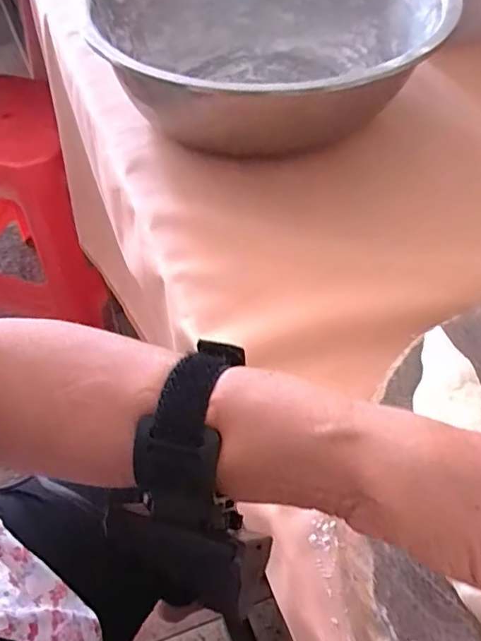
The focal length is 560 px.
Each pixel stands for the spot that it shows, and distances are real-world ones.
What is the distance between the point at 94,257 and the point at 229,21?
392 mm

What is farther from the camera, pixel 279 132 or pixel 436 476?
pixel 279 132

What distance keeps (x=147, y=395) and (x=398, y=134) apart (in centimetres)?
44.9

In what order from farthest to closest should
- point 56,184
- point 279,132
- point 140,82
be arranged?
point 56,184 > point 279,132 > point 140,82

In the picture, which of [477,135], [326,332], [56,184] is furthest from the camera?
[56,184]

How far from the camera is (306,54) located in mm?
711

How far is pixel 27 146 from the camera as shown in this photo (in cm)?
99.1

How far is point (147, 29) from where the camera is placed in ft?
2.108

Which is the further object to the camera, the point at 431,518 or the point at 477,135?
the point at 477,135

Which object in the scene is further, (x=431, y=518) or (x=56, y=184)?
(x=56, y=184)

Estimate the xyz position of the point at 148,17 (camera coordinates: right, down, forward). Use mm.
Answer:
(-105, -337, 655)

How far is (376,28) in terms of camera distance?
66.1 centimetres

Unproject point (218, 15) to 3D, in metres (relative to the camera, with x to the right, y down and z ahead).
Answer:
(-0.028, -0.354, 0.690)

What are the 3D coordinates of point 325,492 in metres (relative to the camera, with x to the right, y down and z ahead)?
(0.032, 0.065, 0.209)

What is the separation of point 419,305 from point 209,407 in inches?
10.73

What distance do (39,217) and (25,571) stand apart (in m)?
0.788

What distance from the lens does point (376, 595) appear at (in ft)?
0.881

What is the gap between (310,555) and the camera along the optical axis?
31.6 cm

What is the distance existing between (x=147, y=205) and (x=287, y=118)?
0.503 ft

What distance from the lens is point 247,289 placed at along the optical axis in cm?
45.8

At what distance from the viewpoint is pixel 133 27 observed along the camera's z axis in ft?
2.075

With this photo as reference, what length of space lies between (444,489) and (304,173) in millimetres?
406

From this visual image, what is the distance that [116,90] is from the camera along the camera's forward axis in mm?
615
